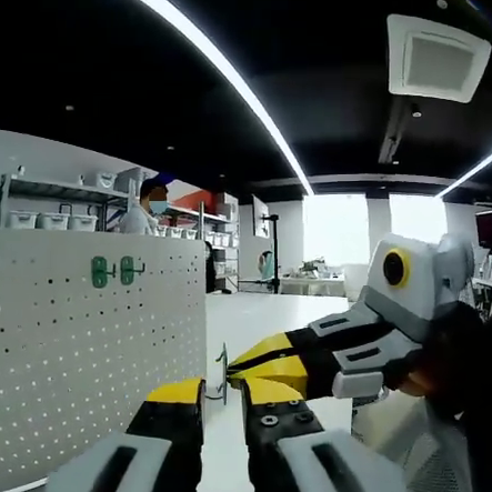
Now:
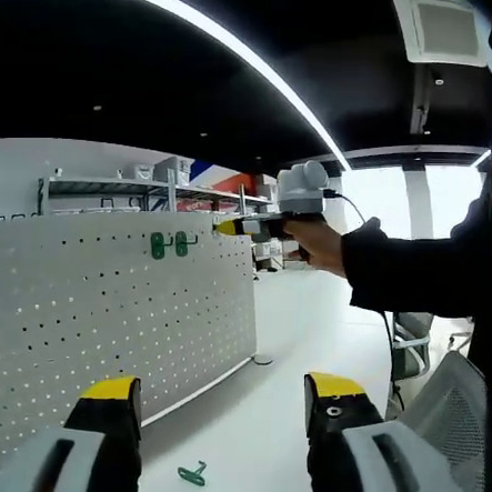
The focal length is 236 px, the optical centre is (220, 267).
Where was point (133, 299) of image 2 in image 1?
[71, 331]
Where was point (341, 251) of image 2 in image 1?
moved
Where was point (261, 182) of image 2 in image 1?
[222, 201]
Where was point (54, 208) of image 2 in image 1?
[13, 208]
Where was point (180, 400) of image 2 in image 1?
hidden
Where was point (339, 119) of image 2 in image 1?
[308, 143]
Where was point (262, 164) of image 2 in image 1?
[225, 183]
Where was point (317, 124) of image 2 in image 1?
[284, 147]
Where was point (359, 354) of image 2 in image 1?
hidden
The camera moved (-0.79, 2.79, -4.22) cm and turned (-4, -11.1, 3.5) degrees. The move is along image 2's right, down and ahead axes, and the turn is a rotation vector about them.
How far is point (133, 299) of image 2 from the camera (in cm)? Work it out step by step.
Same point in image 1: (71, 331)
Lens distortion: too large to triangulate
Depth by eye ~ 34.6 cm
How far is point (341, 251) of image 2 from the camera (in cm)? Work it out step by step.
Same point in image 1: it moved, so can't triangulate
Depth by eye ~ 29.9 cm
